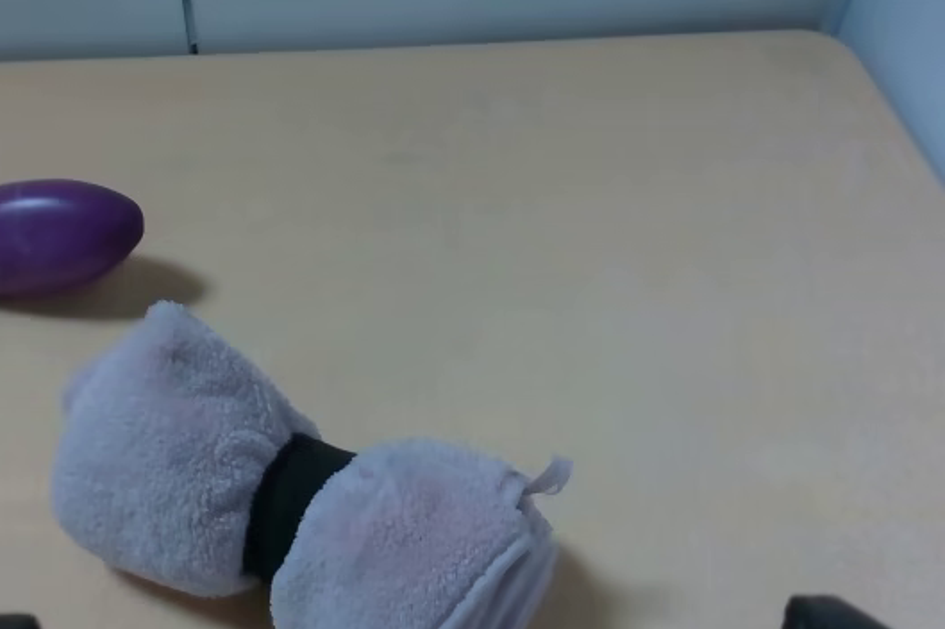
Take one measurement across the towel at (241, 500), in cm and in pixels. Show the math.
Actual size ≈ 17.3 cm
Edges: (64, 429), (528, 616)
Apparent size = sqrt((528 - 64)^2 + (616 - 429)^2) = 500 px
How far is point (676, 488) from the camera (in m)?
0.459
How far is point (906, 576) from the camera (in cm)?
43.1
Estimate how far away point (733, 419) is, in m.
0.484
